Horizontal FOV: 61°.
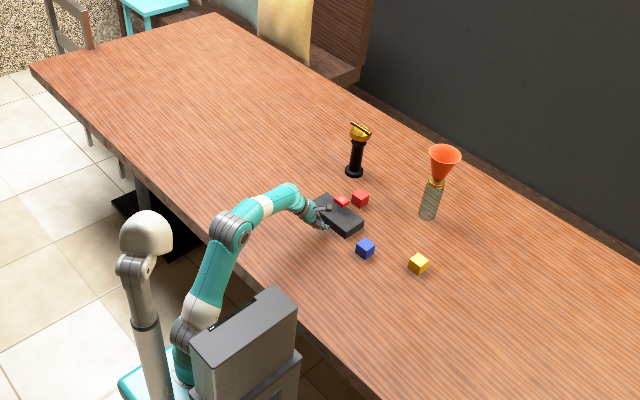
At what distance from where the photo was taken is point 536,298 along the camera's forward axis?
164.3 centimetres

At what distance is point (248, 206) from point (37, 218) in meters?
1.921

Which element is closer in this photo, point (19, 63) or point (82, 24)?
point (82, 24)

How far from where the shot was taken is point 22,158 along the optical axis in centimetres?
314.0

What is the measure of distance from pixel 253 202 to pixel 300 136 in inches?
32.10

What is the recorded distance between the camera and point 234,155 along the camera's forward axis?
2030 millimetres

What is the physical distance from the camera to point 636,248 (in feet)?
9.473

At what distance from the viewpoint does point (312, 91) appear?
2.414 meters

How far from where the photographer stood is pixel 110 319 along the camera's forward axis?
239.6cm

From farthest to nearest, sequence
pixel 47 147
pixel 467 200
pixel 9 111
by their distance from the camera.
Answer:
pixel 9 111, pixel 47 147, pixel 467 200

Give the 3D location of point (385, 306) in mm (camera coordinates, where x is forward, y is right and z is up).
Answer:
(1573, 190, -310)

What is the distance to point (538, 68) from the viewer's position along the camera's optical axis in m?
2.854

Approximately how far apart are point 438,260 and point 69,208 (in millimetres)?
2067

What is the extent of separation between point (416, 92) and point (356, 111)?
1331 mm

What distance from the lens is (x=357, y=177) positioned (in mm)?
1990

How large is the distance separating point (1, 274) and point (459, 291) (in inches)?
82.93

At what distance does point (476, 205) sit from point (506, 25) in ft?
4.615

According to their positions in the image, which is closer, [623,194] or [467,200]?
[467,200]

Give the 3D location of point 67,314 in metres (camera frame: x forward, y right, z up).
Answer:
(2.397, -1.119, -0.507)

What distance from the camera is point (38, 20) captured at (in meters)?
3.727

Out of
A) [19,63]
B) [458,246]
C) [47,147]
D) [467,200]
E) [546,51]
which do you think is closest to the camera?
[458,246]

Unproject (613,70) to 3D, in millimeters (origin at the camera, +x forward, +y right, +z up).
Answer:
(2587, 1404, 619)

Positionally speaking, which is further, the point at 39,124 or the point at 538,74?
the point at 39,124
